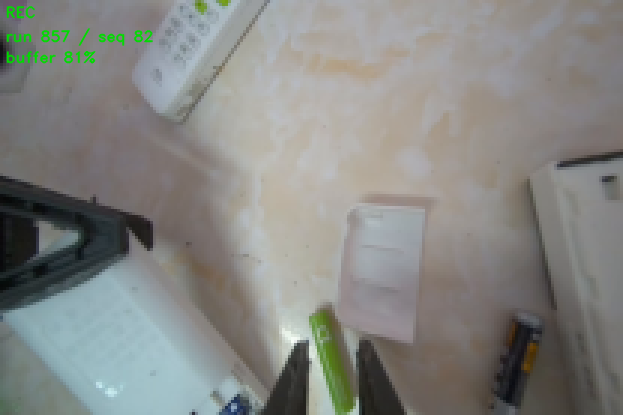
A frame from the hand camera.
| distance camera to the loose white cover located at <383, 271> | 121 mm |
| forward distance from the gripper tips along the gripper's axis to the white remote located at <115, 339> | 12 mm |
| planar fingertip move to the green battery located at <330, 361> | 2 mm right, 22 mm down |
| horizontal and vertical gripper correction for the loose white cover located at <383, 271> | 28 mm right, 11 mm up |
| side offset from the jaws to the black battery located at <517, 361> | 72 mm right |
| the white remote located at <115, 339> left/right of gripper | Left |
